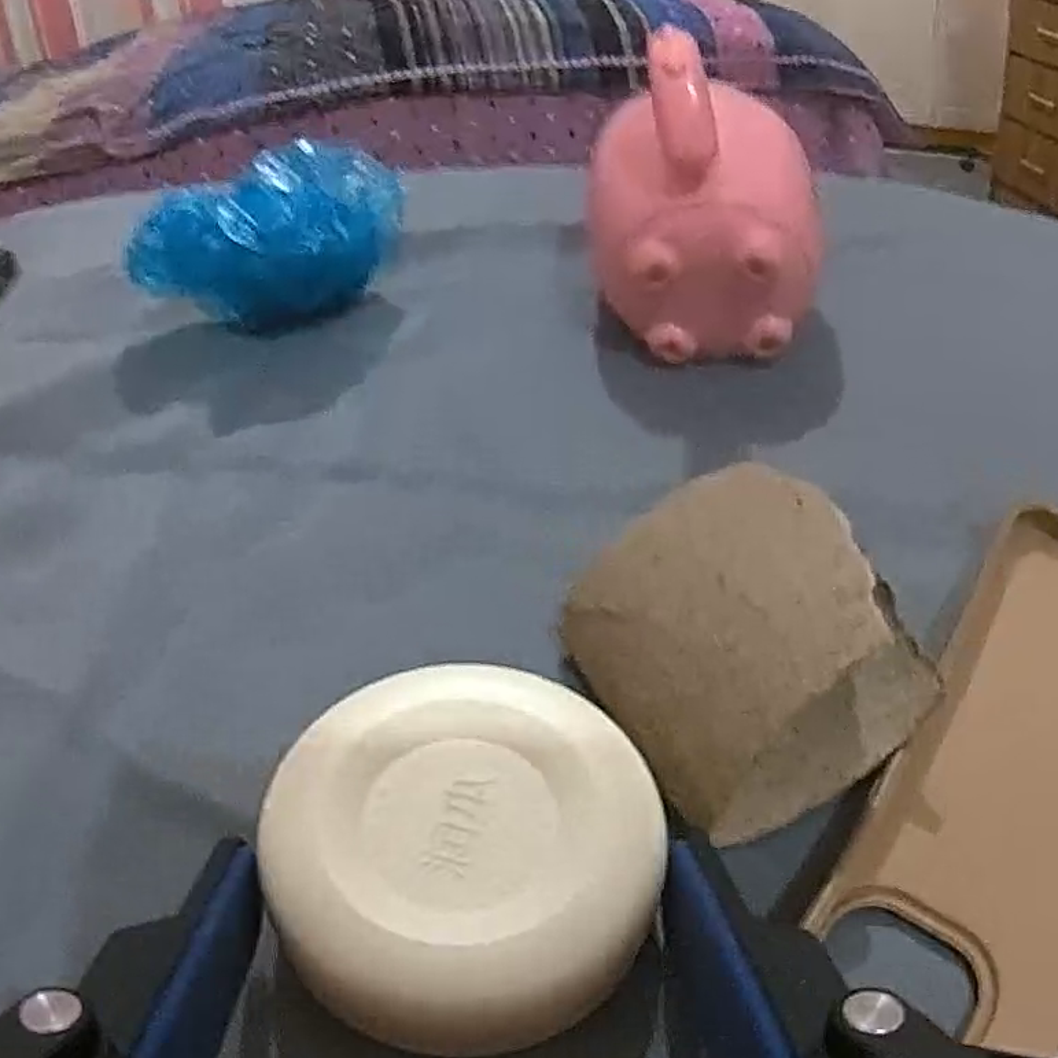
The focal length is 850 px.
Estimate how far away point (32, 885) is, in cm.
14.3
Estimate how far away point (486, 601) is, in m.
0.182
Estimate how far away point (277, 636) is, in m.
0.182
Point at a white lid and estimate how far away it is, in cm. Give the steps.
Pixel: (457, 837)
Endpoints: (276, 922), (657, 795)
Size in pixels = √((657 - 276)² + (922 - 795)²) = 402 px
True size ≈ 5.6 cm
Depth = focal length · true size / size in pixels = 850 · 5.6 / 402 = 11.8 cm
